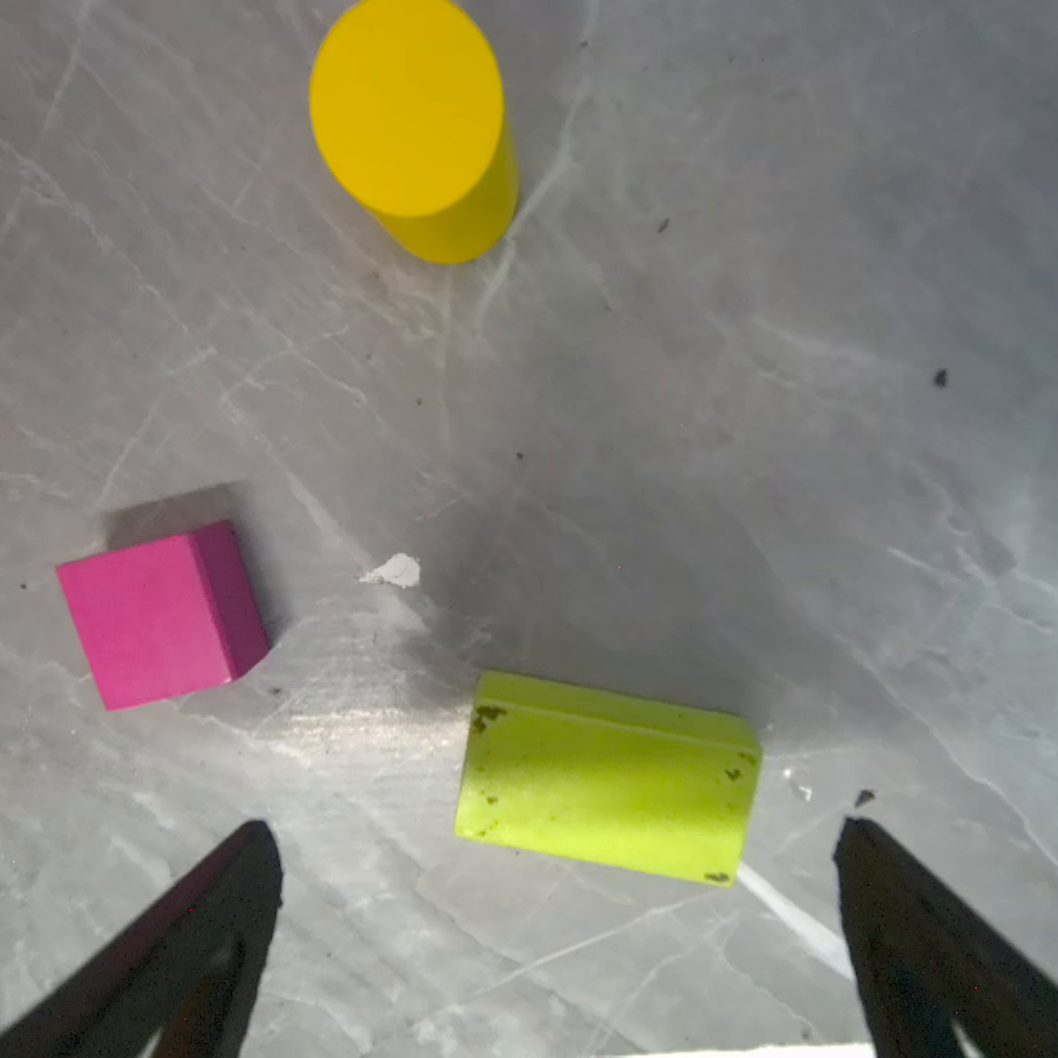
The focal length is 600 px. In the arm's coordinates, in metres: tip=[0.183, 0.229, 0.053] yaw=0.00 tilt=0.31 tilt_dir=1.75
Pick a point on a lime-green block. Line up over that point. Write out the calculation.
Lime-green block: pixel (619, 780)
Spot straight below the gripper: (557, 754)
Offset right in the picture ≈ 0.013 m
Offset up in the picture ≈ -0.005 m
Picture right, in the arm's axes = (cos(yaw), sin(yaw)) = (cos(0.00), sin(0.00)) = (1.000, 0.000)
Picture up, in the arm's axes = (-sin(yaw), cos(yaw)) = (0.000, 1.000)
Move = offset right × picture right + offset up × picture up = 0.013 × (1.000, 0.000) + (-0.005) × (0.000, 1.000) = (0.013, -0.005) m
Target = tip + move = (0.183, 0.229) + (0.013, -0.005) = (0.196, 0.224) m
Length of the move = √(0.013² + (-0.005)²) = 0.014 m
Lined up already (within 0.02 m)? 0.014 < 0.02, so yes
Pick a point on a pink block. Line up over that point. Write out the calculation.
Pink block: pixel (160, 600)
Spot straight below the gripper: (557, 754)
Offset right in the picture ≈ -0.079 m
Offset up in the picture ≈ 0.031 m
Picture right, in the arm's axes = (cos(yaw), sin(yaw)) = (cos(0.00), sin(0.00)) = (1.000, 0.000)
Picture up, in the arm's axes = (-sin(yaw), cos(yaw)) = (0.000, 1.000)
Move = offset right × picture right + offset up × picture up = -0.079 × (1.000, 0.000) + 0.031 × (0.000, 1.000) = (-0.079, 0.031) m
Target = tip + move = (0.183, 0.229) + (-0.079, 0.031) = (0.104, 0.260) m
Length of the move = √((-0.079)² + 0.031²) = 0.085 m
Lined up already (within 0.02 m)? 0.085 ≥ 0.02, so no
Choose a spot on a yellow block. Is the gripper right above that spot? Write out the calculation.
Yellow block: pixel (408, 93)
Spot straight below the gripper: (557, 754)
Offset right in the picture ≈ -0.021 m
Offset up in the picture ≈ 0.110 m
Picture right, in the arm's axes = (cos(yaw), sin(yaw)) = (cos(0.00), sin(0.00)) = (1.000, 0.000)
Picture up, in the arm's axes = (-sin(yaw), cos(yaw)) = (0.000, 1.000)
Move = offset right × picture right + offset up × picture up = -0.021 × (1.000, 0.000) + 0.110 × (0.000, 1.000) = (-0.021, 0.110) m
Target = tip + move = (0.183, 0.229) + (-0.021, 0.110) = (0.162, 0.339) m
Length of the move = √((-0.021)² + 0.110²) = 0.112 m
Lined up (within 0.02 m)? 0.112 ≥ 0.02, so no
